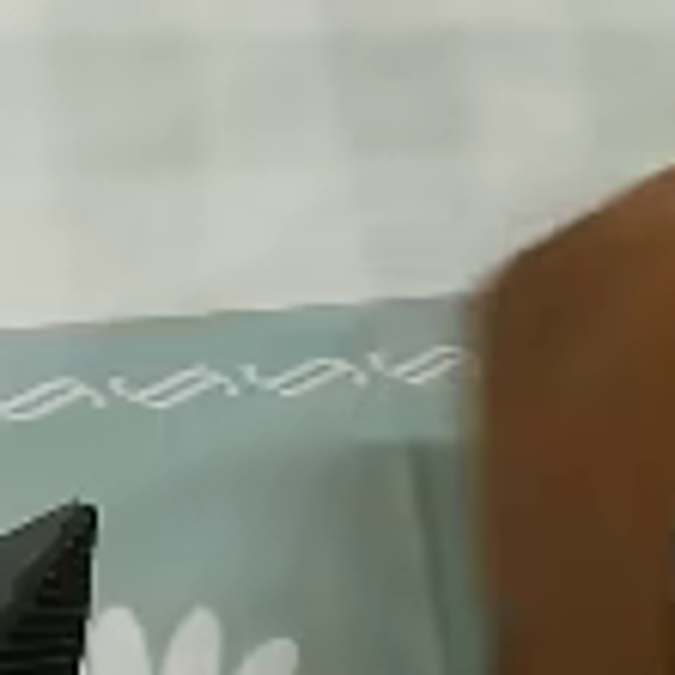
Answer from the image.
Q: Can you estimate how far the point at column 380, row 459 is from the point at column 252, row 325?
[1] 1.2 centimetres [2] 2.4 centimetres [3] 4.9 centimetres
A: [3] 4.9 centimetres
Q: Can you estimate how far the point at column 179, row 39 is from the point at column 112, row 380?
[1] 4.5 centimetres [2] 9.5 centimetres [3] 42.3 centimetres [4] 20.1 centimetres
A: [2] 9.5 centimetres
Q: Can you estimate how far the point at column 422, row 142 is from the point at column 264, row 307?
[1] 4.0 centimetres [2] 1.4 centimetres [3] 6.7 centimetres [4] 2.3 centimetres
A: [3] 6.7 centimetres
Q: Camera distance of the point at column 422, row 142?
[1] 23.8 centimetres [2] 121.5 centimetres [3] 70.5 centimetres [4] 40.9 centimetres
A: [4] 40.9 centimetres
